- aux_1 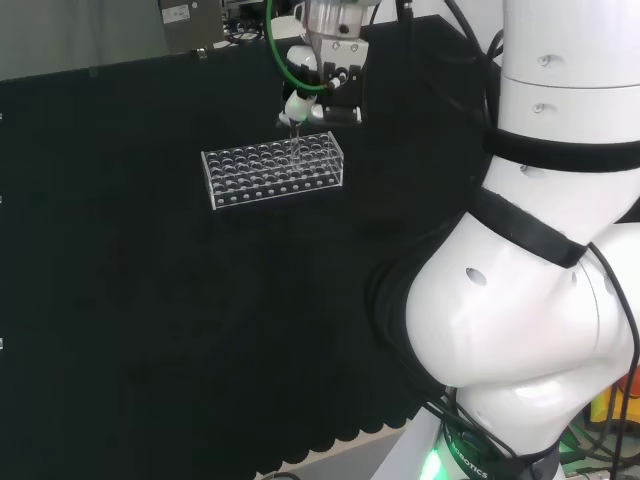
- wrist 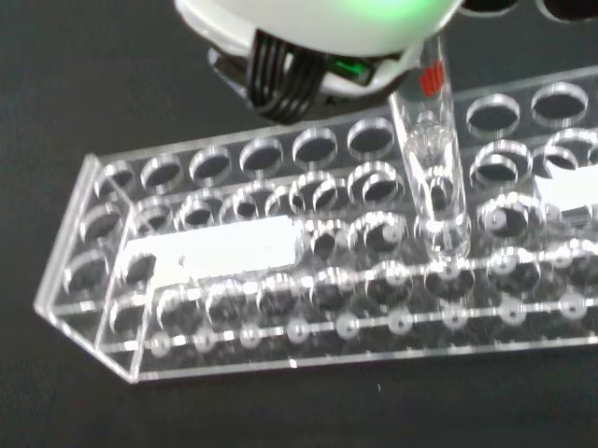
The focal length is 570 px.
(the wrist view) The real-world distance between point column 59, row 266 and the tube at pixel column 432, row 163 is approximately 16.2cm.
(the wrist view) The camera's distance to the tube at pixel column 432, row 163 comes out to 17.2cm.
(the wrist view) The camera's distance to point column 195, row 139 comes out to 38.1cm.
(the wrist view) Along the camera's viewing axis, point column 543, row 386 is 23.1cm out.
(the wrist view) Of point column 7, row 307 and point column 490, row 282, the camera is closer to point column 490, row 282.
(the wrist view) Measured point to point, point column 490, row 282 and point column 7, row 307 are 27.0cm apart.
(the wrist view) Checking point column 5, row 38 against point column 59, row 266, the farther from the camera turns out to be point column 5, row 38.
